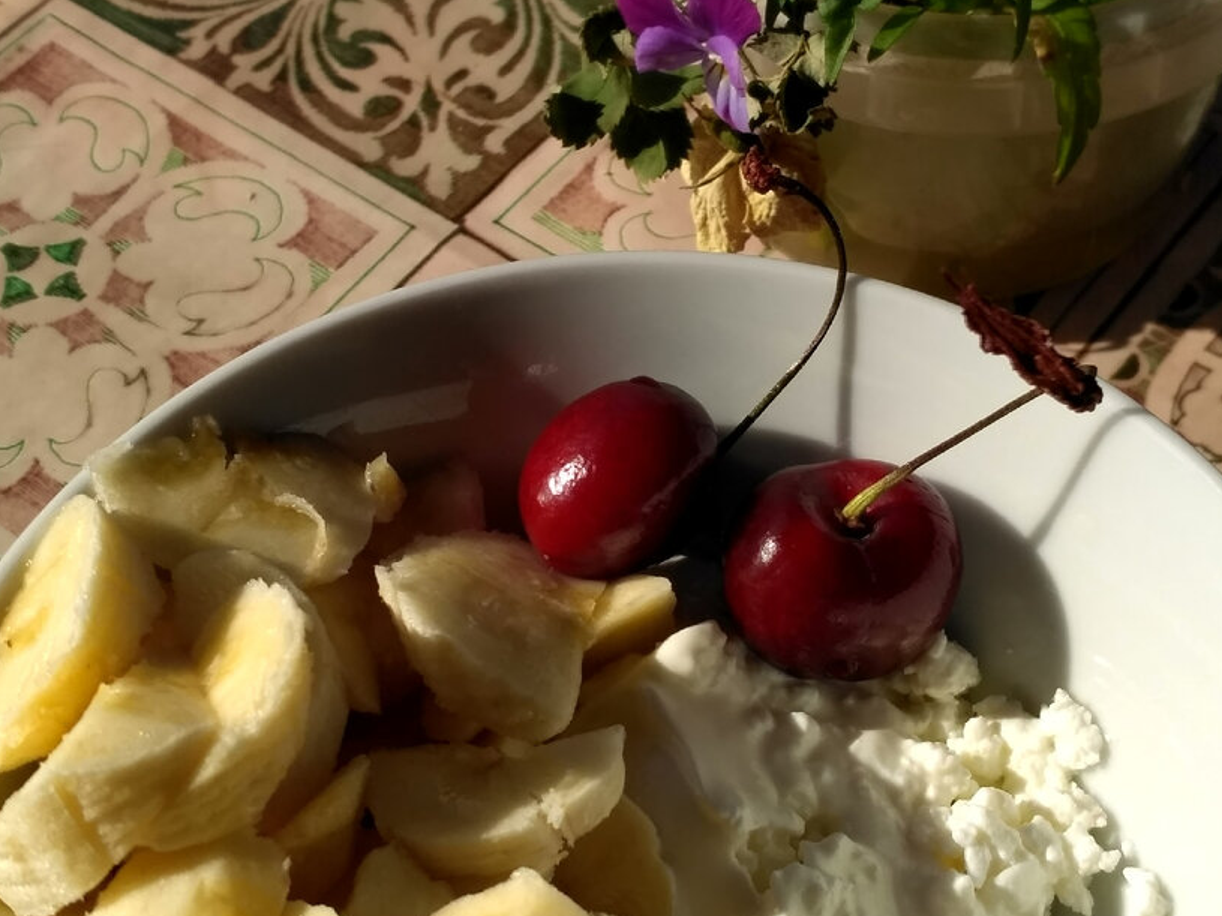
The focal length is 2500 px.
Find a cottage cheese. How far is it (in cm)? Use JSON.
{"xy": [873, 903], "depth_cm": 25.2}
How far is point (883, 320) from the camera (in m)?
0.264
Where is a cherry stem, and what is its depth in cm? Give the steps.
Pixel: (826, 321)
Edge pixels: (721, 458), (822, 201)
Size in pixels = √((822 - 721)² + (458 - 201)²) = 276 px
Physical size ≈ 2.9 cm
Depth = focal length · physical size / size in pixels = 2500 · 2.9 / 276 = 26.3 cm
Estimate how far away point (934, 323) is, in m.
0.262
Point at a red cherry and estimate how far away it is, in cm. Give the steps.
Pixel: (840, 570)
Edge pixels: (723, 588), (957, 552)
Size in pixels = √((957 - 723)² + (588 - 552)²) = 237 px
Physical size ≈ 2.5 cm
Depth = focal length · physical size / size in pixels = 2500 · 2.5 / 237 = 26.4 cm
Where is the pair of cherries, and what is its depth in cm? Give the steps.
Pixel: (802, 520)
Edge pixels: (522, 504), (1095, 402)
Size in pixels = √((1095 - 522)² + (504 - 402)²) = 582 px
Physical size ≈ 6.1 cm
Depth = focal length · physical size / size in pixels = 2500 · 6.1 / 582 = 26.2 cm
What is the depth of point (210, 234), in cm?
32.9
